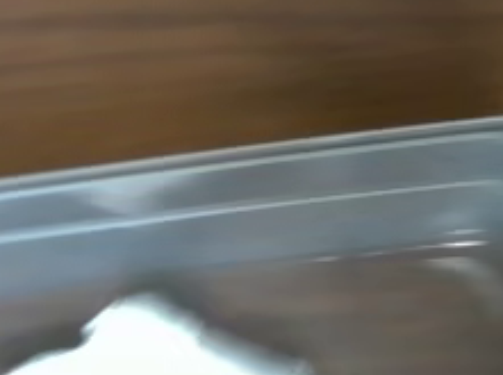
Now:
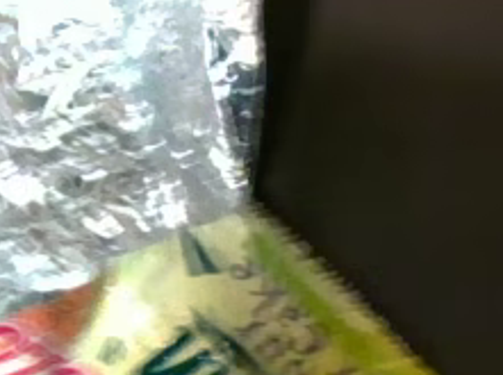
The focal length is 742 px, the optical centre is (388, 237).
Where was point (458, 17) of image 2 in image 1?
out of view
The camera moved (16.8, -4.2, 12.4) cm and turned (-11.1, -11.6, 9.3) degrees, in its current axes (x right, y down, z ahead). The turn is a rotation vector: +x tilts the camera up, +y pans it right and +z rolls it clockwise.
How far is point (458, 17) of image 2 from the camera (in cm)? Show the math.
Same point in image 1: out of view, so can't triangulate
Depth by eye ≈ 10.1 cm
